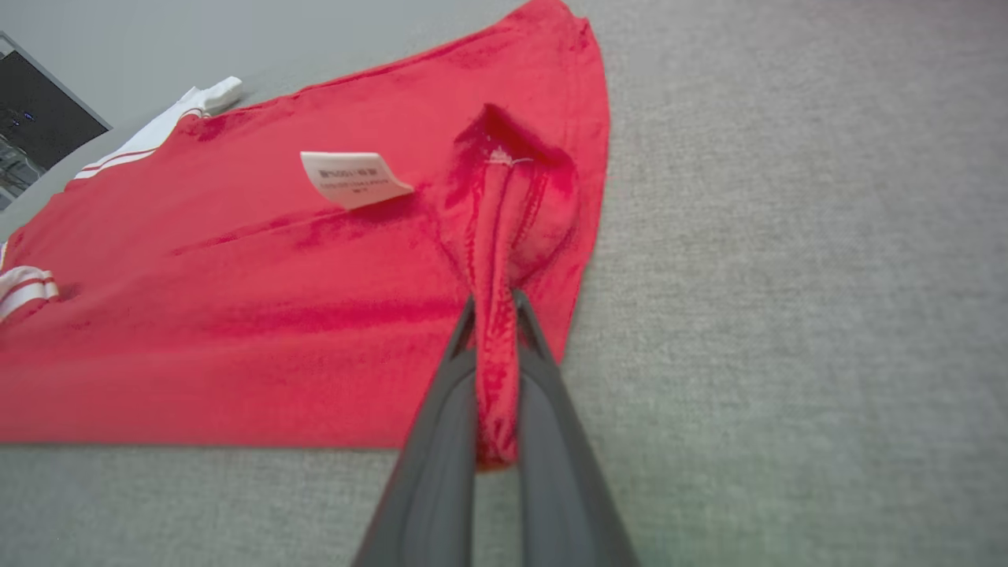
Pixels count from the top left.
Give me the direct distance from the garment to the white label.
Around 6.5 cm.
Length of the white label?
Around 3.3 cm.
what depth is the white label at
Around 14.0 cm.
